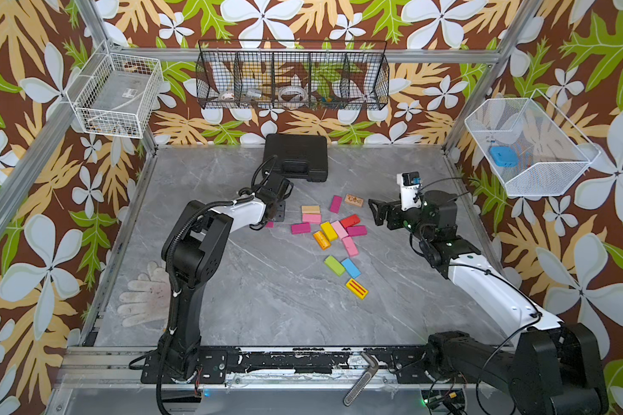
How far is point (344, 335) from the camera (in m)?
0.81
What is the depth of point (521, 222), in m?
0.88
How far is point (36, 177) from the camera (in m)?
0.64
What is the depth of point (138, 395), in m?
0.72
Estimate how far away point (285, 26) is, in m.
0.89
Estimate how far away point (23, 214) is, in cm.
64.4
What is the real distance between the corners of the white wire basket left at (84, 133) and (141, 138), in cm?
14.3
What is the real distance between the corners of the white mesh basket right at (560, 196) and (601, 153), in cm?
12.6
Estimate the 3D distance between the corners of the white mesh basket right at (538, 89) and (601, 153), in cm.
24.7
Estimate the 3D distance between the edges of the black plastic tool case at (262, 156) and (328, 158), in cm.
24.4
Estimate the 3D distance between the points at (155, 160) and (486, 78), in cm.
120.7
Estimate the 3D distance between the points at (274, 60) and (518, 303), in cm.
82.1
